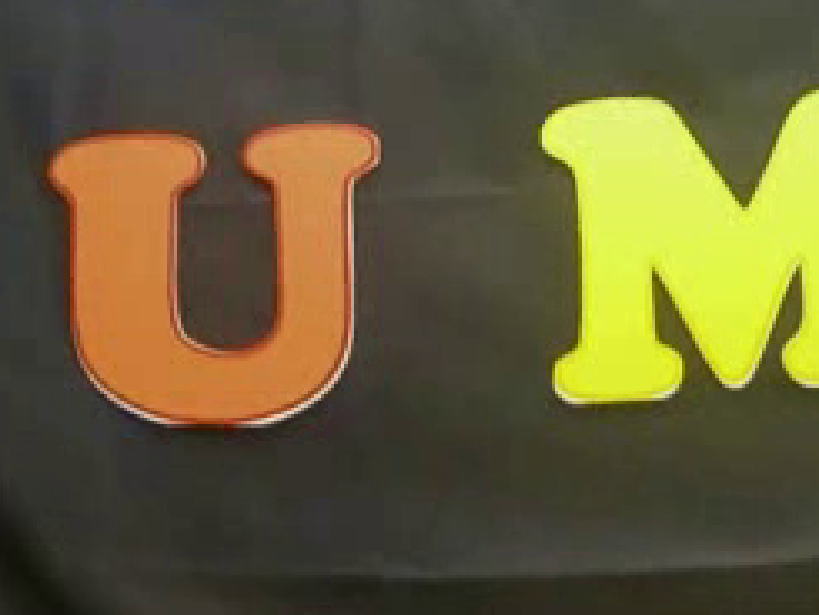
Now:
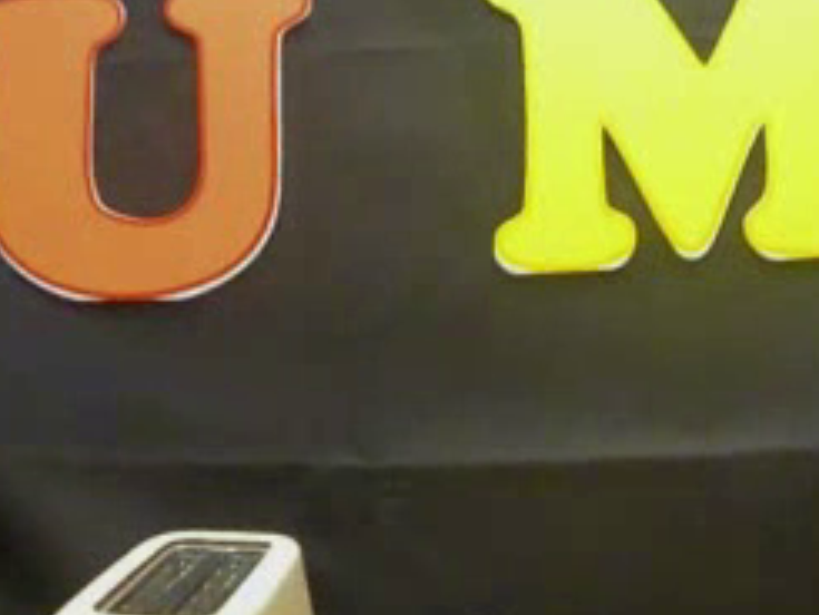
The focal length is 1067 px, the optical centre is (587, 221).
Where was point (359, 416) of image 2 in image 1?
[432, 530]
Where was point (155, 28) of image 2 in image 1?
[234, 173]
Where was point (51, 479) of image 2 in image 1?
[140, 586]
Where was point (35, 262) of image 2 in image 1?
[124, 389]
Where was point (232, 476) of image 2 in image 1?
[314, 586]
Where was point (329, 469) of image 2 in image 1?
[405, 580]
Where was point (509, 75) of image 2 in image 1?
[565, 221]
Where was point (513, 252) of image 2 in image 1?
[570, 384]
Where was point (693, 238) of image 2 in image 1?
[736, 370]
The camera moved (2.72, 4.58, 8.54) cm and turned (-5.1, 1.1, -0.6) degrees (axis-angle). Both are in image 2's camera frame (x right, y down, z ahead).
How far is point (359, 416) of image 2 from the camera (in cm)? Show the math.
In image 1: (432, 530)
Lens distortion: too large to triangulate
Depth: about 83.7 cm
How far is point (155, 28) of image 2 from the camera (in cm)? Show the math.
In image 1: (234, 173)
Lens distortion: too large to triangulate
Depth: about 84.4 cm
